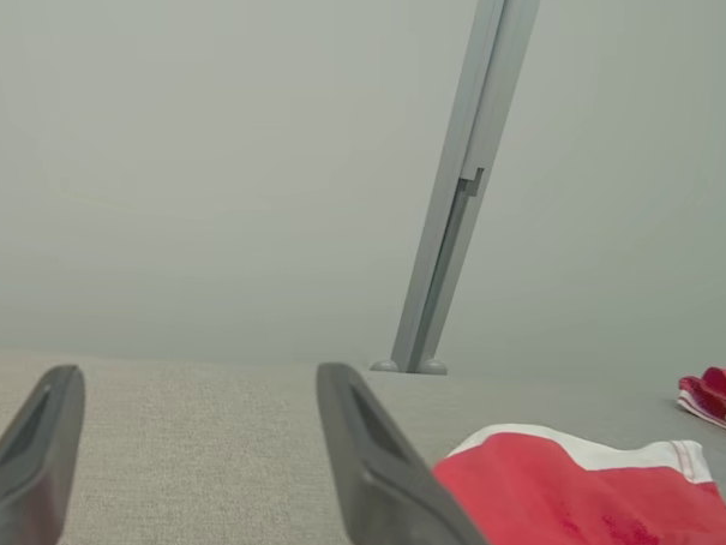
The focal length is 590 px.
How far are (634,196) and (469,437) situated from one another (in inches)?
21.72

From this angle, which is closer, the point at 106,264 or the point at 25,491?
the point at 25,491

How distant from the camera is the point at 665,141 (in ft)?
2.746

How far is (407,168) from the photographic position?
750 mm

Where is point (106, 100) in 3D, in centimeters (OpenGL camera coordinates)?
(-27.6, 19.1, -61.5)

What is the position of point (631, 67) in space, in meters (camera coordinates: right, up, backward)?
(0.299, 0.232, -0.791)

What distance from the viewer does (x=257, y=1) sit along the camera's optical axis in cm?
63.5

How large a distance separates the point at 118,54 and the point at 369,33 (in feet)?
0.887

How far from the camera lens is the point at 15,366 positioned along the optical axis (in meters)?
0.396

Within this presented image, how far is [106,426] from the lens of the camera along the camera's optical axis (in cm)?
33.6

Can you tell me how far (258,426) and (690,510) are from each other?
0.244 metres

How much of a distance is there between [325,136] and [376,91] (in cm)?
7.2

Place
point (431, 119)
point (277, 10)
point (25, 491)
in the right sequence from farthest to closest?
point (431, 119)
point (277, 10)
point (25, 491)

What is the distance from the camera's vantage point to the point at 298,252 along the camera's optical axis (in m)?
0.742

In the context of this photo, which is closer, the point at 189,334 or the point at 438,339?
the point at 189,334

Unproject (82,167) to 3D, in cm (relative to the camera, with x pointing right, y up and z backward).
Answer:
(-31.4, 12.3, -62.8)

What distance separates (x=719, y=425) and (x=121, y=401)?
0.468 meters

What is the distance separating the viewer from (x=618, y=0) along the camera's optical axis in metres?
0.758

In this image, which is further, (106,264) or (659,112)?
(659,112)

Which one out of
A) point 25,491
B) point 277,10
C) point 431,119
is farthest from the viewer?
point 431,119

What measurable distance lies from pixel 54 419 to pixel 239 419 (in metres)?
0.308

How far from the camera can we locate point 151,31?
61.0cm

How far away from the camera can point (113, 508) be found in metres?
0.269
